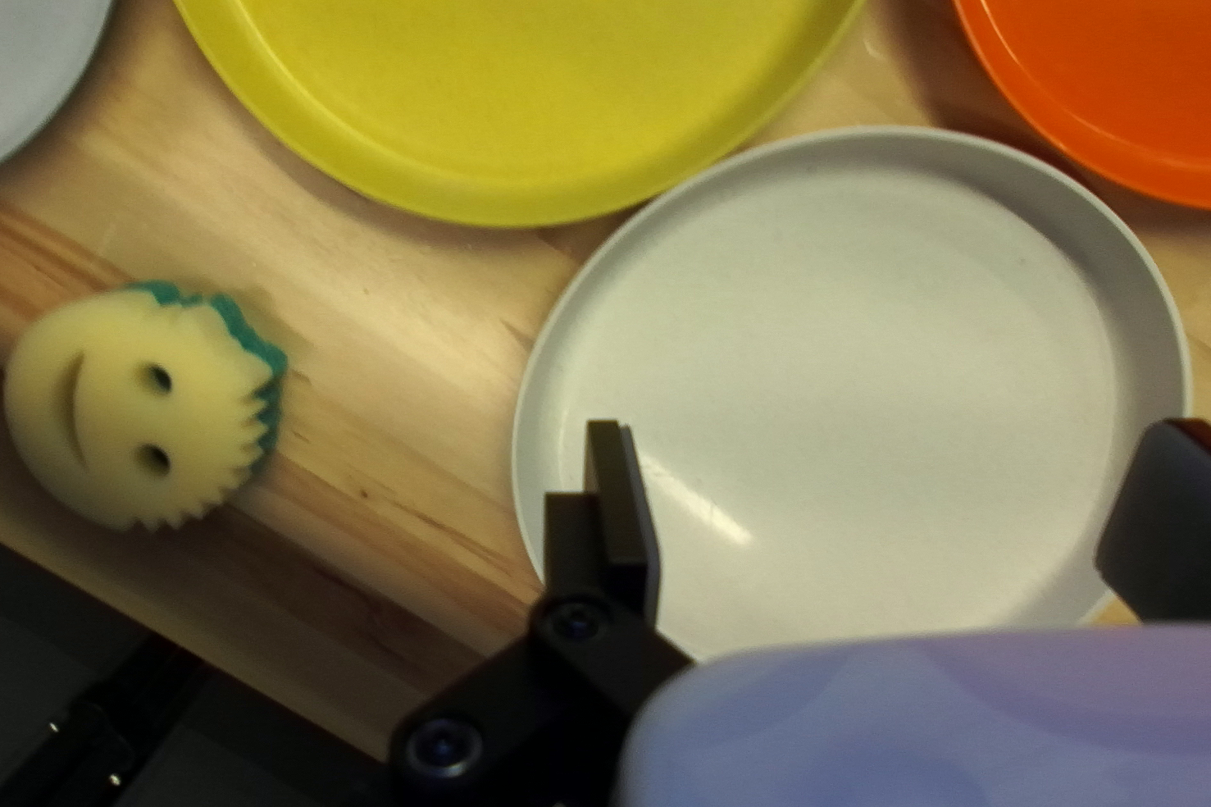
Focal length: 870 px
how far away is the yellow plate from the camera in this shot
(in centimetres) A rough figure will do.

Approximately 32 cm.

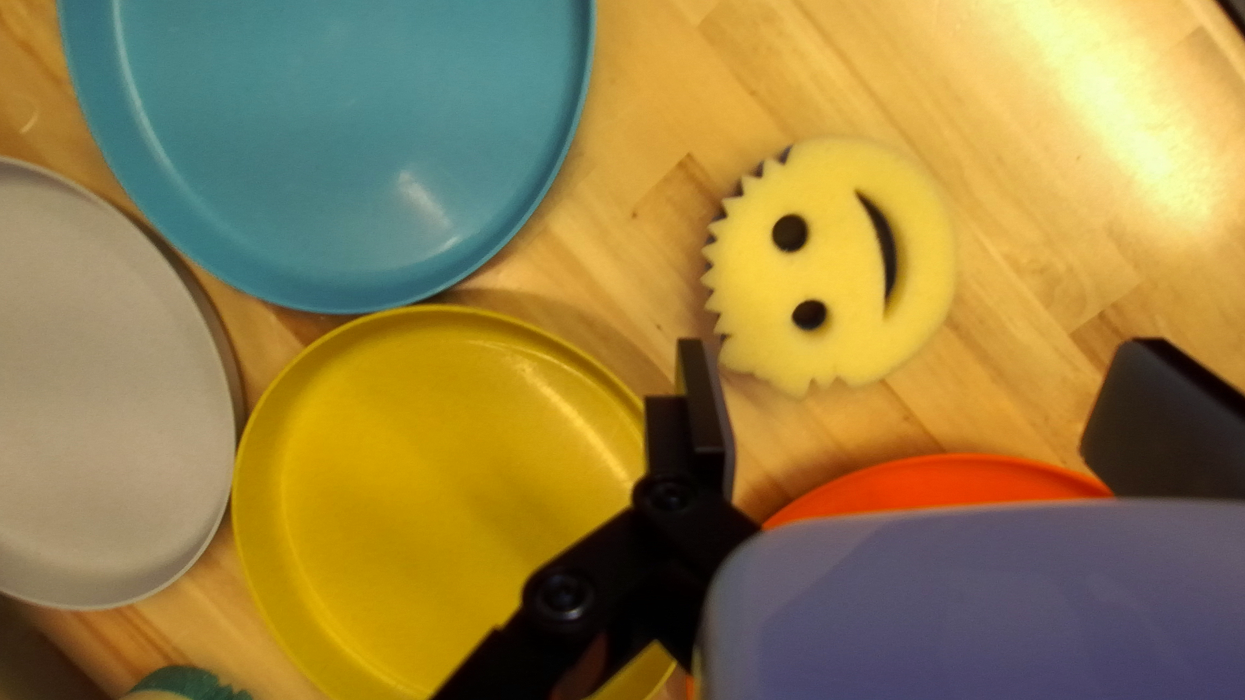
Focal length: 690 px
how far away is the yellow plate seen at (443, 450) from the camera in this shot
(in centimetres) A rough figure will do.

Approximately 36 cm.

